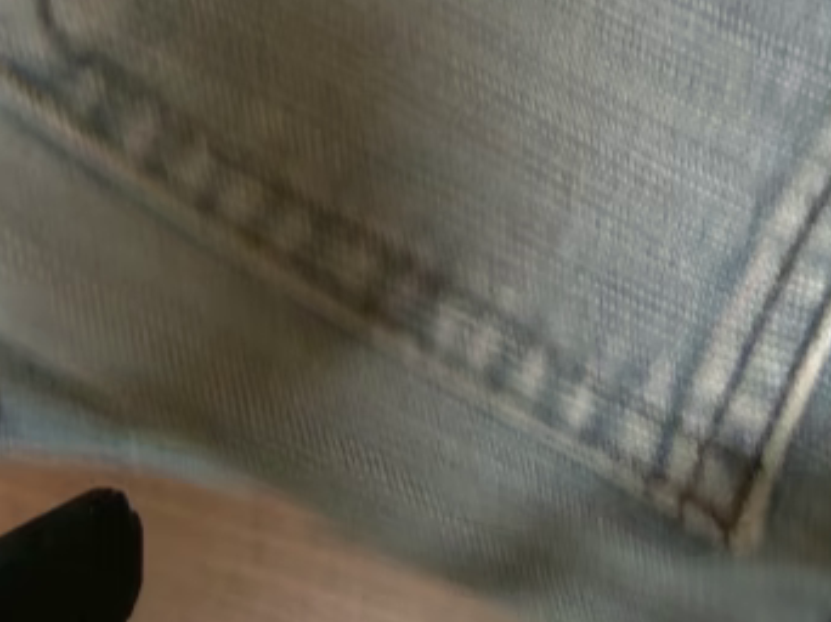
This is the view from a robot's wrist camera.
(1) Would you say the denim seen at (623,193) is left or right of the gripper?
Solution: Right
